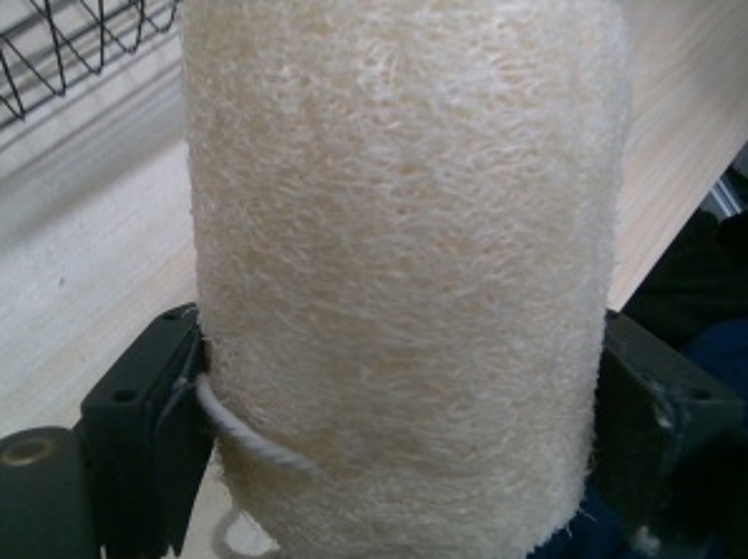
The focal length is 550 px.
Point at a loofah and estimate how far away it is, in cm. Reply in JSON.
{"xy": [409, 122], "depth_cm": 5.6}
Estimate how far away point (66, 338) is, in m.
0.165
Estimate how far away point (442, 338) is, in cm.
6.2
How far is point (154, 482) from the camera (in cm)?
6.8
